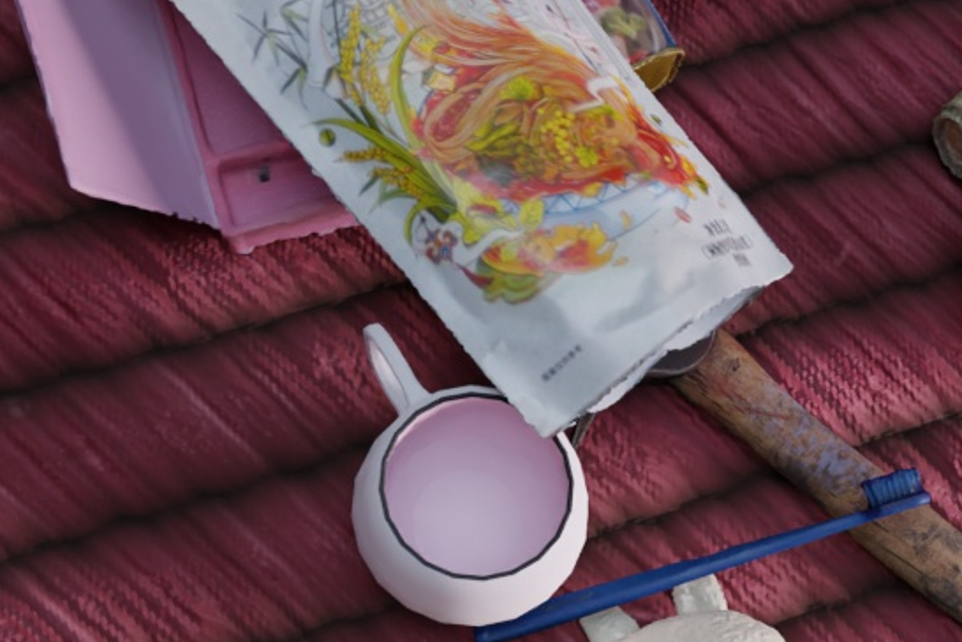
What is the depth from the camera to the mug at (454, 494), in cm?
62.4
